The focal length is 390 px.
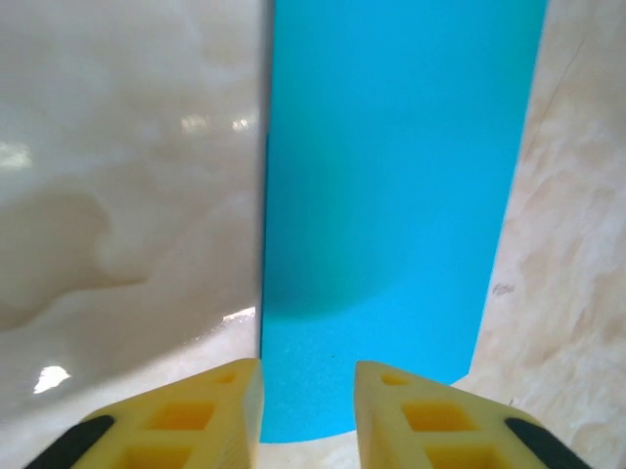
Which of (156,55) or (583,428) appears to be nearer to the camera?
(156,55)

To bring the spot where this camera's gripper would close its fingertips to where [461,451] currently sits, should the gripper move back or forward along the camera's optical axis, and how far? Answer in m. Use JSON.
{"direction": "back", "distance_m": 0.036}

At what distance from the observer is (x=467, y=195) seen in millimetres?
135

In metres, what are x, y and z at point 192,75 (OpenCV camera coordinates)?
(-0.026, -0.036, 0.086)

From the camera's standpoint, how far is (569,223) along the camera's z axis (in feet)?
0.555

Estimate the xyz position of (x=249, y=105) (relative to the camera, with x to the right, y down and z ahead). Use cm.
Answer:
(-1.4, -3.2, 9.3)

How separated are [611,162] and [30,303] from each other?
221 millimetres

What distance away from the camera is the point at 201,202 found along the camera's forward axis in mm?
95

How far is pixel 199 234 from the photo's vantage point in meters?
0.096

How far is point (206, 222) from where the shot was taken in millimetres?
97

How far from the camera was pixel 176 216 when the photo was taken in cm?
9.3

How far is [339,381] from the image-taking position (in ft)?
0.432

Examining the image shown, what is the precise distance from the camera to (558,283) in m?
0.179

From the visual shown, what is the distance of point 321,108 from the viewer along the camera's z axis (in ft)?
0.333

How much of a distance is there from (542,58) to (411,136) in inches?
2.44

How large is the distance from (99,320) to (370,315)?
8.1cm

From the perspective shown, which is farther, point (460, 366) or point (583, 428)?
point (583, 428)

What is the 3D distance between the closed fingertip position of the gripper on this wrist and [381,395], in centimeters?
2.7

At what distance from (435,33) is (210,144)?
0.073 meters

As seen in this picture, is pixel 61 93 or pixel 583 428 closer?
pixel 61 93

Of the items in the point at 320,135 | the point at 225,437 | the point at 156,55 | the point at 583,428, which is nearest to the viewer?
the point at 225,437

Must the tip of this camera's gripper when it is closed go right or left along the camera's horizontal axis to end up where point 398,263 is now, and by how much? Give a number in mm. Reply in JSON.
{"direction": "right", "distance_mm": 30}

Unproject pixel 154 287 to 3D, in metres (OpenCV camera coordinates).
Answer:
(-0.038, 0.012, 0.096)

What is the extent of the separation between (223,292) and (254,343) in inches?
0.77

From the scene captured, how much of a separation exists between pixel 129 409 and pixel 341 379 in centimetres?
8.1

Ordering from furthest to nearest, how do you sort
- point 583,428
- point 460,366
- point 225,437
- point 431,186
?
point 583,428
point 460,366
point 431,186
point 225,437

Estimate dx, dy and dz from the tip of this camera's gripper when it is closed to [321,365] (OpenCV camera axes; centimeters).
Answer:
(0.4, 0.8, 3.2)
